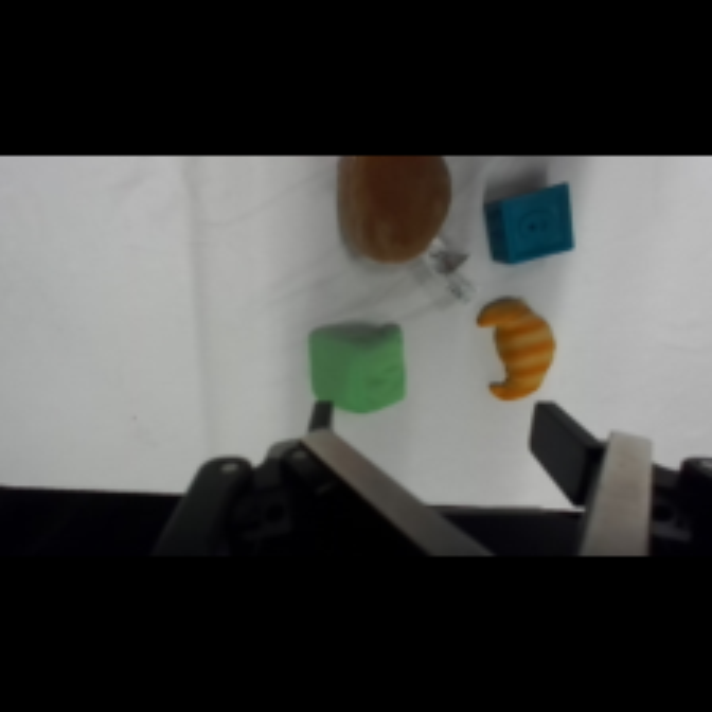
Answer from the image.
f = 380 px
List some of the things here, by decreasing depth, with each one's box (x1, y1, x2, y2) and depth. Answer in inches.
orange croissant toy: [477, 299, 556, 400]; 15.3 in
green block: [308, 324, 407, 413]; 14.9 in
blue cube: [486, 184, 575, 264]; 12.9 in

